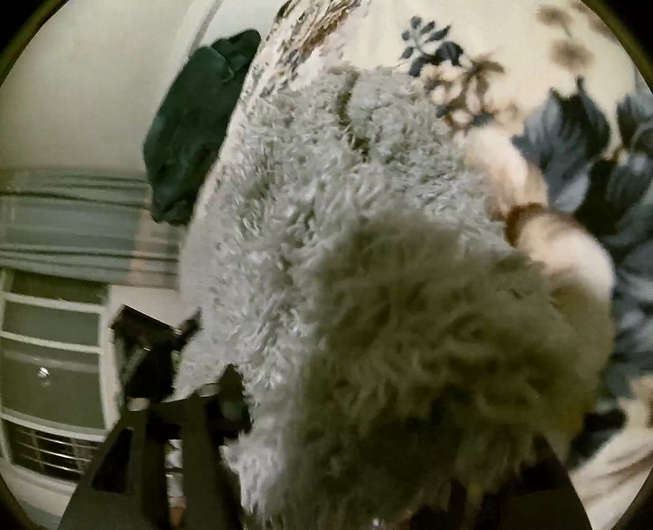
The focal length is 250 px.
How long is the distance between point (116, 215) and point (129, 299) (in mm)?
678

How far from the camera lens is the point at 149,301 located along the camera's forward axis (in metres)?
1.270

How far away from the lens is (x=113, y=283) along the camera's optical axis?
113.0 cm

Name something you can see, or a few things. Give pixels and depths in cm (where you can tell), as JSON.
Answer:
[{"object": "dark green garment", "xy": [191, 126], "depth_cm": 65.5}, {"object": "window", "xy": [53, 347]}]

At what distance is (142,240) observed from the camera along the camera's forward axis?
1.402 meters

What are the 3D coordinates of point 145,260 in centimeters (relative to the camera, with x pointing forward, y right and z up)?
(136.2, -121.3, 9.8)

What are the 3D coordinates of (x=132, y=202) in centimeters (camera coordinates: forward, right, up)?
(143.7, -147.8, 56.4)

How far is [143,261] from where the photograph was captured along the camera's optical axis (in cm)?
135.4

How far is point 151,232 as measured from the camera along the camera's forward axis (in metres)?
1.462

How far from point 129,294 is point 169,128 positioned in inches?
41.90

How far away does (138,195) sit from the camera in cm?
144.1

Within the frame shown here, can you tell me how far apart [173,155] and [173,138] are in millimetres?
70

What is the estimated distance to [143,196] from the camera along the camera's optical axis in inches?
57.64

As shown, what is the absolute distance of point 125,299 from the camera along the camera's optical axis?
1.167 metres
